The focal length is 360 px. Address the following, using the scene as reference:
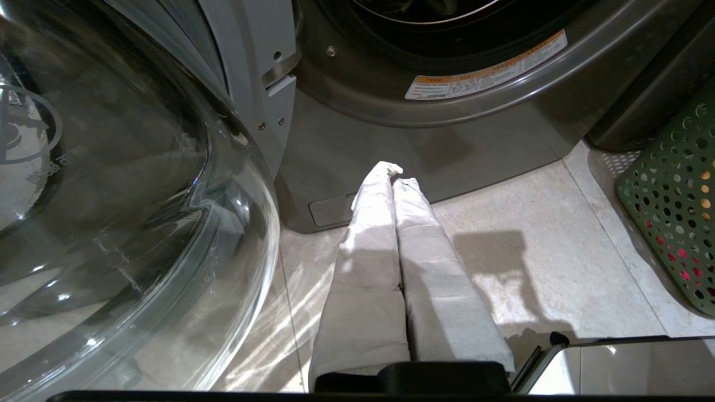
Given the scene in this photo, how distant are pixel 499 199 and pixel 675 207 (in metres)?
0.301

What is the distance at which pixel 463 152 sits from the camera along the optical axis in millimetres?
631

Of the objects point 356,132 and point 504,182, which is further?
point 504,182

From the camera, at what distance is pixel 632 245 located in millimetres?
737

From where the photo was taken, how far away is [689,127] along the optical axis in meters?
0.574

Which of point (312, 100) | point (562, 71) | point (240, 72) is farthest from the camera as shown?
point (562, 71)

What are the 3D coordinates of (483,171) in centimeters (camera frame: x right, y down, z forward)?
(25.1, -6.4, 71.8)

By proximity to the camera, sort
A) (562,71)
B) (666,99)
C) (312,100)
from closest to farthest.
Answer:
(312,100) → (562,71) → (666,99)

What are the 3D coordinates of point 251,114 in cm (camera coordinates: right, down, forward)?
(-8.8, -7.4, 30.1)

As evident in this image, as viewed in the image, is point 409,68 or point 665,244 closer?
point 409,68

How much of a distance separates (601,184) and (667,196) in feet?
0.521

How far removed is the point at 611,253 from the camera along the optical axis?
0.732 metres

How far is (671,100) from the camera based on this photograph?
68.6 cm

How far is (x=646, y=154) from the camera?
2.215ft

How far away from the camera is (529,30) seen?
0.485 m

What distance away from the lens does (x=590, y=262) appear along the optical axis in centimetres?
72.4

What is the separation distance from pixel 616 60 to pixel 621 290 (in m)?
0.436

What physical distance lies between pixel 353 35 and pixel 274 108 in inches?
5.81

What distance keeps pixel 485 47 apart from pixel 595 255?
1.669 feet

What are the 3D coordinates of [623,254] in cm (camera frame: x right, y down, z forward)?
(54.5, 10.6, 72.8)

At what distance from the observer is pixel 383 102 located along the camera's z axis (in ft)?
1.631

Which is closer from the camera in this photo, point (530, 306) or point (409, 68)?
point (409, 68)

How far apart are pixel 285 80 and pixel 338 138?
0.190m
